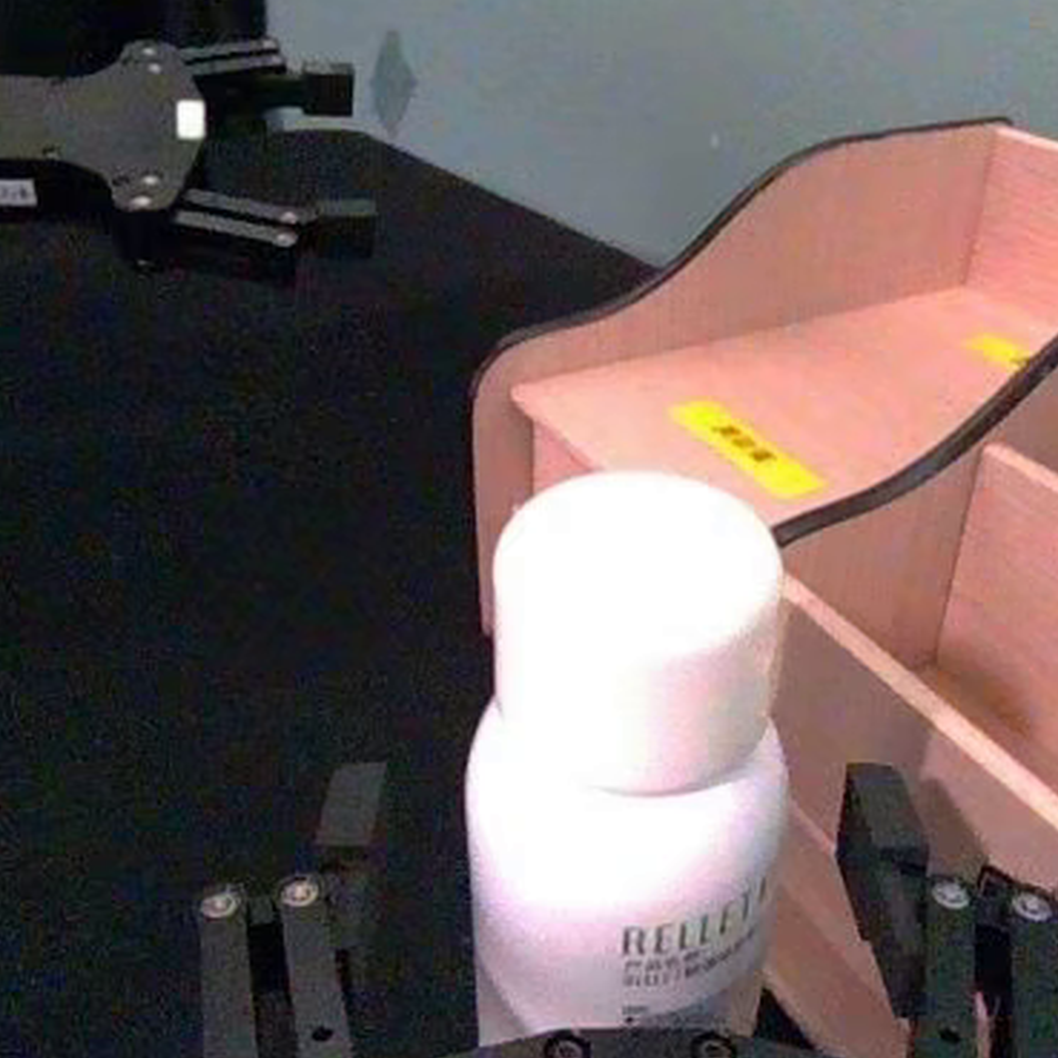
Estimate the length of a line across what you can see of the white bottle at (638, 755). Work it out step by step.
Real size ≈ 4.0 cm
Edge pixels: (470, 760), (780, 752)
Size in the image = √((780 - 470)² + (760 - 752)²) = 310 px
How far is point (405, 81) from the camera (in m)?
0.80
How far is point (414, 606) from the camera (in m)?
0.36
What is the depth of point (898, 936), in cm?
13.4
